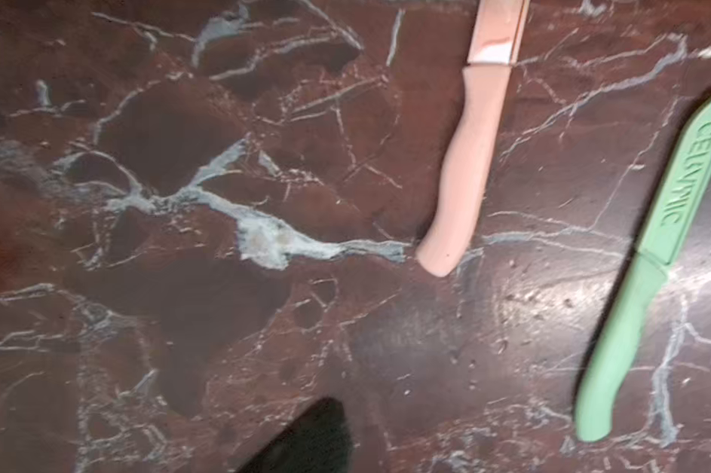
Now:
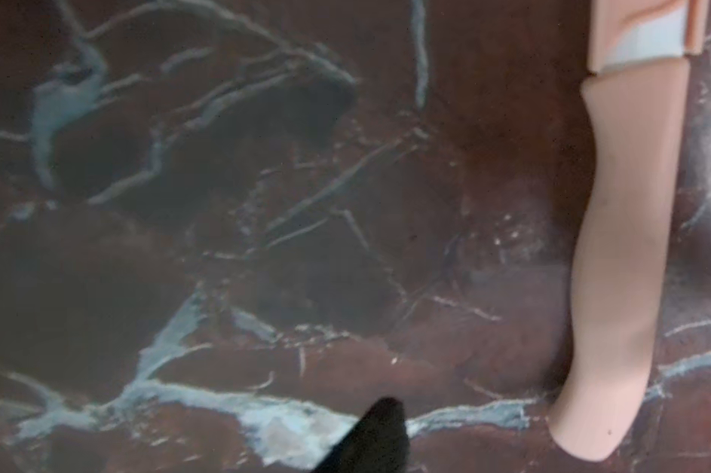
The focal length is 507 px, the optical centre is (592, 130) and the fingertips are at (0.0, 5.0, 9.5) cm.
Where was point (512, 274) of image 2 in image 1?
[412, 162]
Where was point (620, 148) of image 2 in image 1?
[475, 100]
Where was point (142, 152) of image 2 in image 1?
[248, 59]
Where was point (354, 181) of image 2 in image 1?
[346, 95]
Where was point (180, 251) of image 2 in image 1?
[245, 113]
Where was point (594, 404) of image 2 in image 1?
[442, 238]
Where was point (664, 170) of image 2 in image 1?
[495, 116]
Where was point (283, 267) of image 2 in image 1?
[295, 133]
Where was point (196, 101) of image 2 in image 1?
[283, 40]
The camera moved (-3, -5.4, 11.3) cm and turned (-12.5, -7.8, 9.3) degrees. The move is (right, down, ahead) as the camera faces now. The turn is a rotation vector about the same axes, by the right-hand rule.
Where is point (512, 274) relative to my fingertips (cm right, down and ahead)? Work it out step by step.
Match in image 1: (412, 162)
Lens distortion: small
Corrected for the turn = (412, 162) rotated by (12.5, 7.8, -9.3) degrees = (484, 74)
Disparity in y = 74 - 274 = -200 px
Pixels from centre = 74 - 130 = -56 px
Depth = (focal length × move down - pixels from centre × move ahead) / disparity = (507 × (-5.4) - (-56) × 11.3) / (-200) = (-2737.8 - (-632.8)) / (-200) = -2105 / (-200) = 10.5 cm
Right of the camera ≈ -1.7 cm
Down from the camera ≈ 2.8 cm
Offset = (right, down, depth) - fingertips = (-1.7, 2.8, 10.5) - (0.0, 5.0, 9.5) = (-1.7, -2.2, 1.0) cm
Would closing now pinch that exact spot? no
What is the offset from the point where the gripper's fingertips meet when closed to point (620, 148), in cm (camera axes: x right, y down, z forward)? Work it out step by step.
Match in image 1: (475, 100)
Lens distortion: small
Corrected for the turn = (475, 100) rotated by (12.5, 7.8, -9.3) degrees = (531, 2)
Disparity in y = 2 - 148 = -146 px
Pixels from centre = 2 - 130 = -128 px
Depth = (focal length × move down - pixels from centre × move ahead) / disparity = (507 × (-5.4) - (-128) × 11.3) / (-146) = (-2737.8 - (-1446.4)) / (-146) = -1291.4 / (-146) = 8.8 cm
Right of the camera = (x - centre x) × depth / focal length = (620 - 592) × 8.8 / 507 = 0.5 cm
Down from the camera = (y - centre y) × depth / focal length = (148 - 130) × 8.8 / 507 = 0.3 cm
Offset = (right, down, depth) - fingertips = (0.5, 0.3, 8.8) - (0.0, 5.0, 9.5) = (0.5, -4.7, -0.7) cm
Would closing now pinch that exact spot? no
